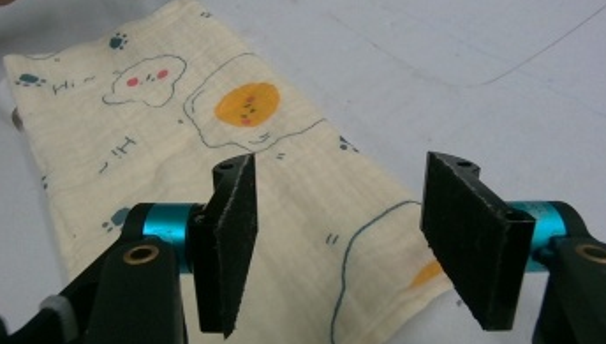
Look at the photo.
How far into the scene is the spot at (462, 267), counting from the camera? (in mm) 82 millimetres
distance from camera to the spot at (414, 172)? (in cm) 17.7 centimetres
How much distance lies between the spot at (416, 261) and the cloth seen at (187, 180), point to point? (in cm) 11.9 centimetres
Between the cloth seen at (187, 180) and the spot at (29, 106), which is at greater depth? the spot at (29, 106)
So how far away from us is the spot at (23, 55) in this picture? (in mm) 318 millimetres
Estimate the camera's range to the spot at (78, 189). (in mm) 210 millimetres
